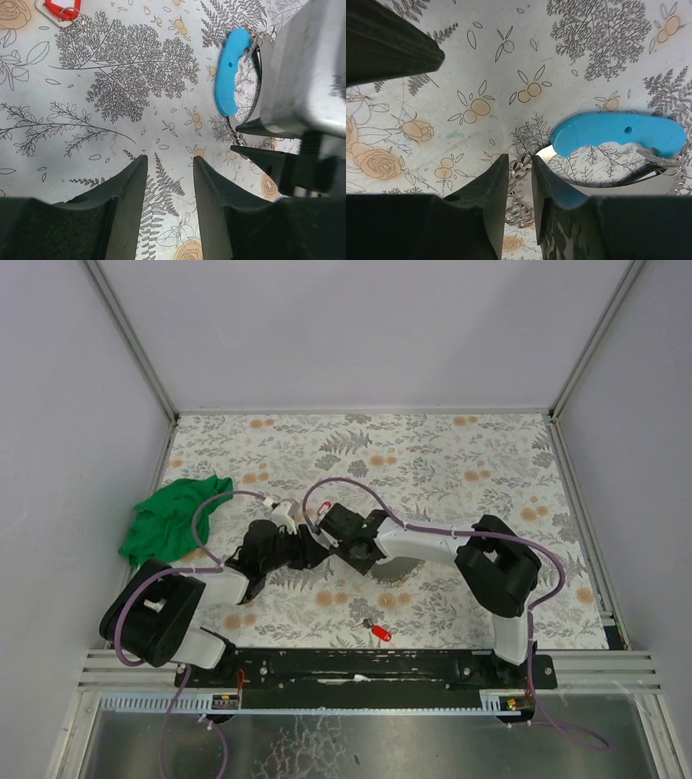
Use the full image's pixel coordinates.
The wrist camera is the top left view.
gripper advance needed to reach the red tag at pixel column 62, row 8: 8 cm
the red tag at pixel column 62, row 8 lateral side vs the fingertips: left
